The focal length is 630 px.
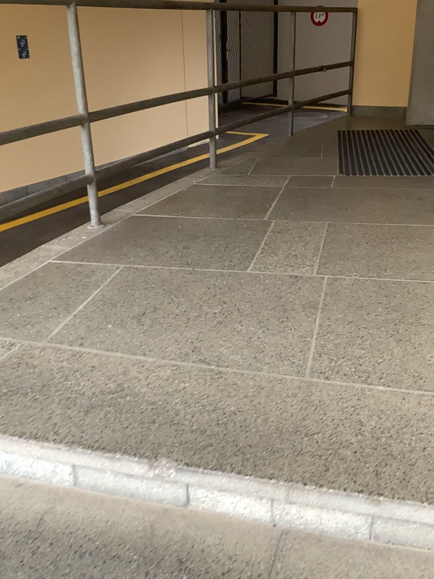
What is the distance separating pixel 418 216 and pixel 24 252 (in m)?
1.74

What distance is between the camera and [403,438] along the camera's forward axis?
1331 mm

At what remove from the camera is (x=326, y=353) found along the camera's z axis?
1.70 meters

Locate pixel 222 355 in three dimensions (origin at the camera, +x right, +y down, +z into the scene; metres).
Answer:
(0.02, 0.18, 1.70)

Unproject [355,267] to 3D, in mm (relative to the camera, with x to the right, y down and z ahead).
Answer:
(510, -83, 2307)

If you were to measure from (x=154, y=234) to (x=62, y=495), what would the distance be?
1.50 metres

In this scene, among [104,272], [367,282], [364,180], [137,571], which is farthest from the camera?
[364,180]

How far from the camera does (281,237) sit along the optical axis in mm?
2647

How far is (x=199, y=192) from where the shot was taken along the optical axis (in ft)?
11.0

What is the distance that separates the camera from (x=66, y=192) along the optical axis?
2624 millimetres

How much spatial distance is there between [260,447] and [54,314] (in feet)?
3.08

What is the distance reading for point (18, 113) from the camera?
2319mm

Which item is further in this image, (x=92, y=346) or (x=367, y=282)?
(x=367, y=282)

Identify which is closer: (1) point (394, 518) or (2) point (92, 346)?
(1) point (394, 518)

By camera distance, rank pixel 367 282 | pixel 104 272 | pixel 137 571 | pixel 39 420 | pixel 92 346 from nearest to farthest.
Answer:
pixel 137 571
pixel 39 420
pixel 92 346
pixel 367 282
pixel 104 272

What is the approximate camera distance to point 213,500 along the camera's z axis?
133 cm

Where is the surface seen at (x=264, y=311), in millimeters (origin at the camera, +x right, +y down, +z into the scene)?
(148, 68, 1965)

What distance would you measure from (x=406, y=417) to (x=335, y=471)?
0.25 meters

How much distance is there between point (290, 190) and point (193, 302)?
5.05ft

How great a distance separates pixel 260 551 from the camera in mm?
1236

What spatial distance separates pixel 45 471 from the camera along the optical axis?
4.73 ft

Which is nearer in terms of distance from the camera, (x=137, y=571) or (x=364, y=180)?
(x=137, y=571)

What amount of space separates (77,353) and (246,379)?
49 cm
